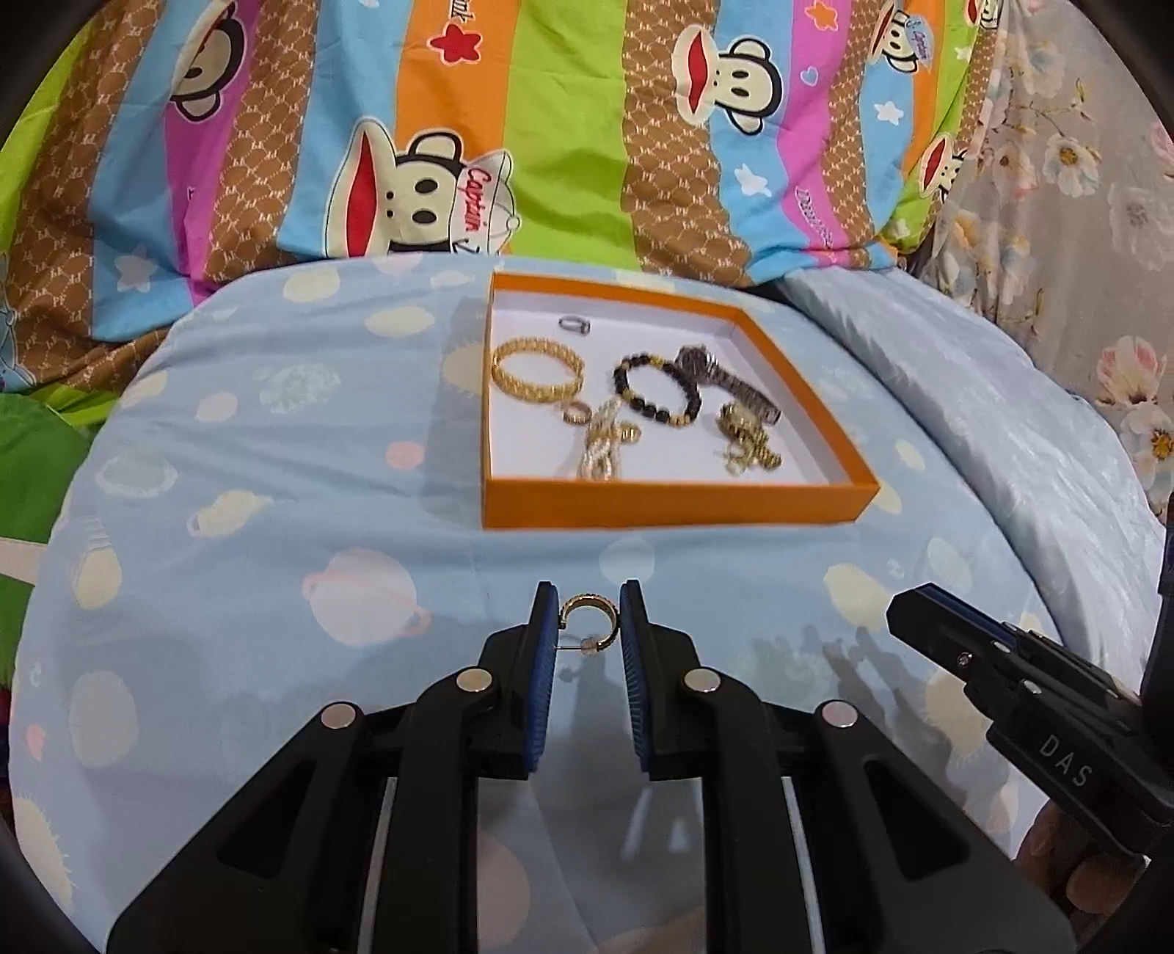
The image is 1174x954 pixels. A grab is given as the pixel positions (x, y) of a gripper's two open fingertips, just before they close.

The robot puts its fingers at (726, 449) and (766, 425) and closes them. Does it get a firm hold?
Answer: Yes

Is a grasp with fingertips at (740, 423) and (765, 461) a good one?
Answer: No

